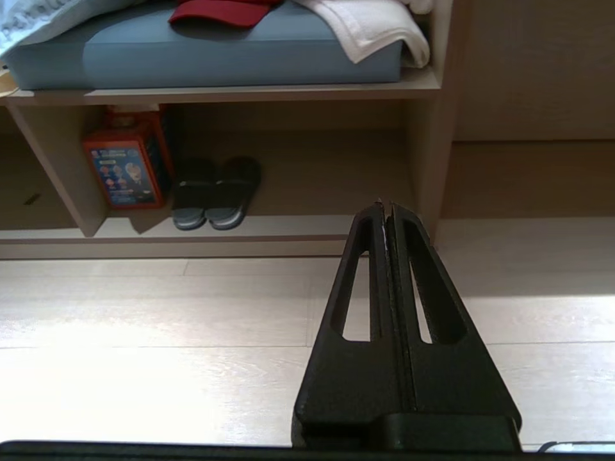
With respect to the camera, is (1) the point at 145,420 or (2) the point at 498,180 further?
(2) the point at 498,180

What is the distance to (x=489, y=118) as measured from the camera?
1293 millimetres

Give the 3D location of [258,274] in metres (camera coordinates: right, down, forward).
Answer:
(-0.114, 0.105, 1.001)

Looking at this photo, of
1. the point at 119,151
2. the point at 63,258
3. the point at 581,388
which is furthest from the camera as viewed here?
the point at 63,258

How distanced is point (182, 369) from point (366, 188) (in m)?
0.615

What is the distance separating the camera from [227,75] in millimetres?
768

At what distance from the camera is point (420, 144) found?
3.038 feet

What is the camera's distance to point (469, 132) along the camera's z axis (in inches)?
52.44

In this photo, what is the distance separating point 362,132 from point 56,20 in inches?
32.38

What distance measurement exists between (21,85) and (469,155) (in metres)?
1.146

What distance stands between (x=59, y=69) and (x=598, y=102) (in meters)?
1.422

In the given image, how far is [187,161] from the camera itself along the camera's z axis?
3.874ft

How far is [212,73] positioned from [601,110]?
120.2cm

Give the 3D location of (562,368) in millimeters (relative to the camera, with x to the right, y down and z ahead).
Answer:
(495, 269, 757)

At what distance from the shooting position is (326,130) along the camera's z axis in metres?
1.324

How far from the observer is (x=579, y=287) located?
888mm

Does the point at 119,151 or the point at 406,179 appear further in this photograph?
the point at 406,179

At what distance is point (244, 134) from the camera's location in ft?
4.379

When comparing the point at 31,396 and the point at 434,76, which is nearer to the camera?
the point at 434,76

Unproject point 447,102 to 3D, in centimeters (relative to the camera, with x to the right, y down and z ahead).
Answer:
(25.6, -23.5, 74.2)

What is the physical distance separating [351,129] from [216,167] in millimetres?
434

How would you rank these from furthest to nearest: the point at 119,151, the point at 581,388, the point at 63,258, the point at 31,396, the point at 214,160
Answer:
1. the point at 214,160
2. the point at 63,258
3. the point at 119,151
4. the point at 31,396
5. the point at 581,388

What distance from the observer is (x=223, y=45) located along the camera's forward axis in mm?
737
